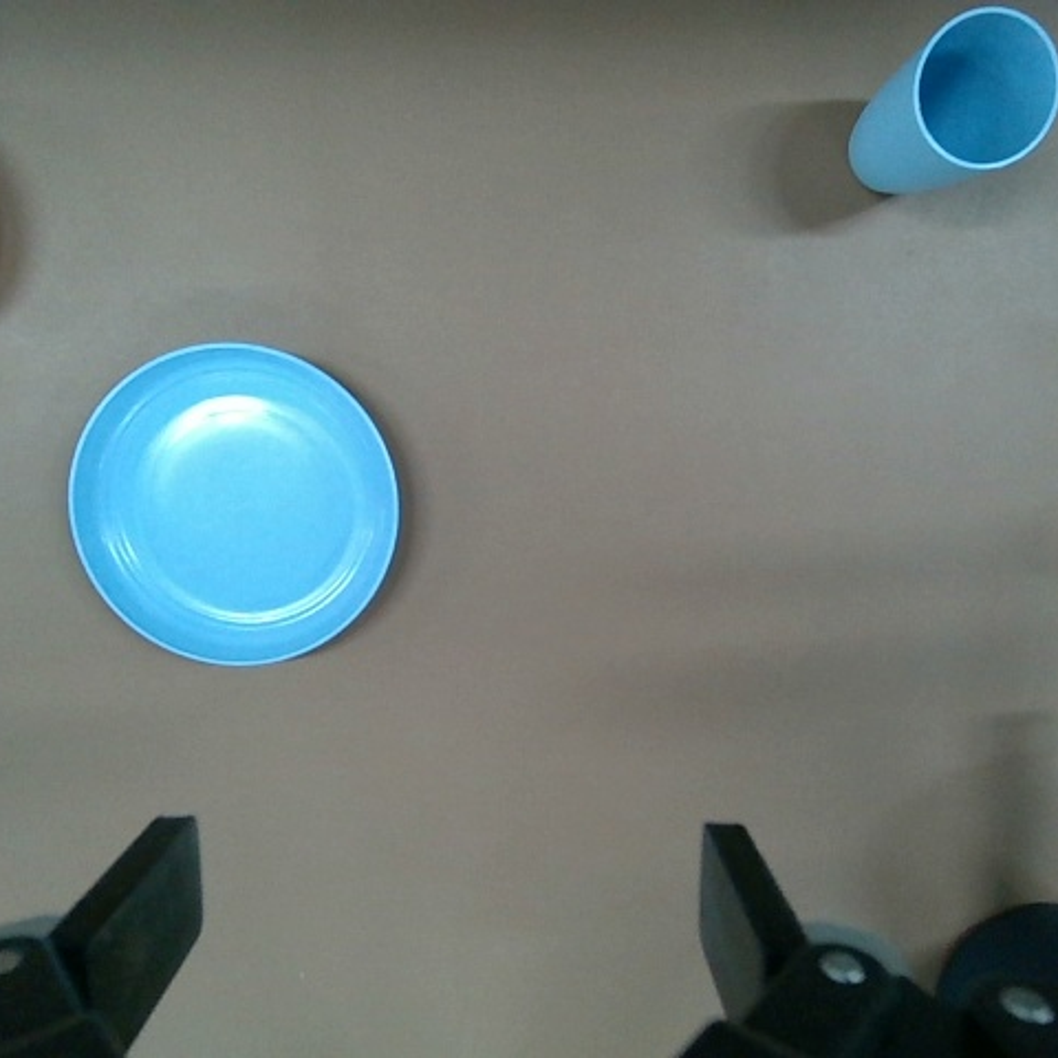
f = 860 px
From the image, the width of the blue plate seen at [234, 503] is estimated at 199 mm.
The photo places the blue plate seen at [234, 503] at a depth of 535 mm.
